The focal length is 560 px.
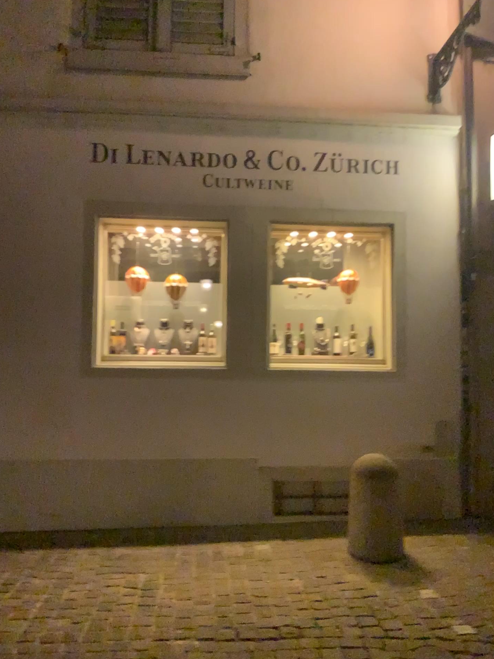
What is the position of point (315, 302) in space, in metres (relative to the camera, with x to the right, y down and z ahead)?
(0.59, -0.23, 4.82)

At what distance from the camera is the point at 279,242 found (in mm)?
4693

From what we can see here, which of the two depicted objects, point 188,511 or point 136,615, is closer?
point 136,615

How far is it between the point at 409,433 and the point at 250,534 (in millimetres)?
1560

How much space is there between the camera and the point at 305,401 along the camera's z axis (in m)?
4.66

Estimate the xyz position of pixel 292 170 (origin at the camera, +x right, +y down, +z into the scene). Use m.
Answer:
(0.38, -1.35, 4.71)

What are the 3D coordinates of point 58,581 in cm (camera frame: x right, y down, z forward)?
(-119, 158, 353)

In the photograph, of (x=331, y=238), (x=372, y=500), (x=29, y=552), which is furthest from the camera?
(x=331, y=238)

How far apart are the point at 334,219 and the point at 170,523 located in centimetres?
285

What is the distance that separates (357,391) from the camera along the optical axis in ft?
15.5

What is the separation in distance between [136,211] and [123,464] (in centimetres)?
207

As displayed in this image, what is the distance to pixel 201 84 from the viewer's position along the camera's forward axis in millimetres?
4624

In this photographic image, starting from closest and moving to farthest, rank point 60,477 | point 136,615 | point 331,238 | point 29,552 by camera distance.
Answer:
1. point 136,615
2. point 29,552
3. point 60,477
4. point 331,238

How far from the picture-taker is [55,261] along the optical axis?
455 centimetres

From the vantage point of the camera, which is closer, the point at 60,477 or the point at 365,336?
the point at 60,477

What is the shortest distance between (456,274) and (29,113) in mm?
3780

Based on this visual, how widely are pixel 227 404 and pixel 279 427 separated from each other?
472 millimetres

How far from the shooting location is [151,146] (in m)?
4.64

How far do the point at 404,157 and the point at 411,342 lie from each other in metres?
1.59

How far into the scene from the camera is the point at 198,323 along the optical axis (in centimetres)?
487

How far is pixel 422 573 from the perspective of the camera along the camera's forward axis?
3.58 metres

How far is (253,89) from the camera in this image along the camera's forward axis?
4.68m

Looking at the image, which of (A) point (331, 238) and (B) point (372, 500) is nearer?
(B) point (372, 500)
